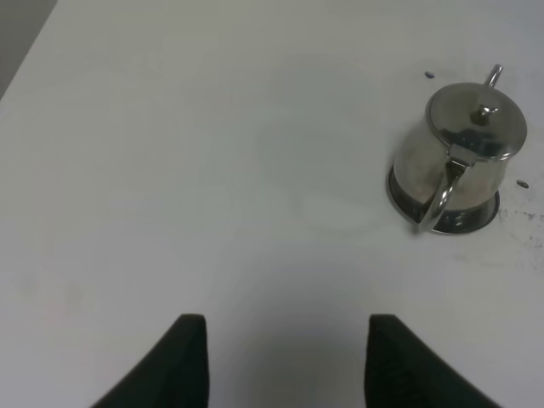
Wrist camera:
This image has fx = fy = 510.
1. quick check: the teapot at (459, 156) or the surface at (195, 36) closer to cam? Answer in a sentence.
The teapot at (459, 156) is the nearer one.
2. How far is the teapot at (459, 156) to the surface at (274, 138) (centimetres)? Answer in a sentence.
It comes to 17.7 centimetres.
3. From the camera, how far is the surface at (473, 318) (centimetres)? Answer in a sentence.
I'd estimate 38.6 centimetres.
4. Need depth of the surface at (70, 179) from the camera. Answer in centimetres. Answer in a sentence.
The camera is 43.5 centimetres from the surface at (70, 179).
5. Work out which of the surface at (274, 138) and the surface at (404, 279) is closer to the camera. Tell me briefly.
The surface at (404, 279), I think.
6. what is distance of the surface at (439, 248) to the camera
Answer in centimetres. Tell me briefly.
41.8 centimetres or so.
7. In this picture, how far from the camera is the surface at (456, 368) (centimetres)? Answer in a sentence.
It's 36.4 centimetres away.
